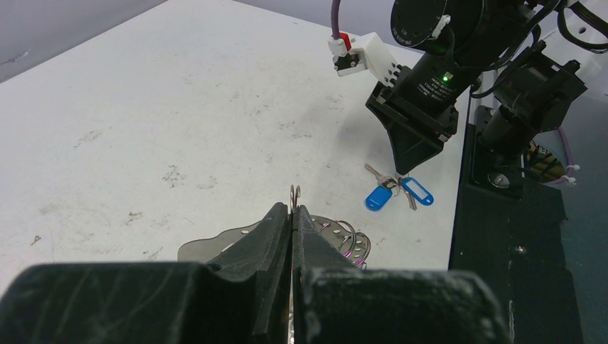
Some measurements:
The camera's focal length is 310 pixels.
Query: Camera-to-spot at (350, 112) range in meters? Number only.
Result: 0.512
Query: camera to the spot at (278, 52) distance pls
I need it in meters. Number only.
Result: 0.613
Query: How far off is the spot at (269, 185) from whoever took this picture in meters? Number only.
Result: 0.401
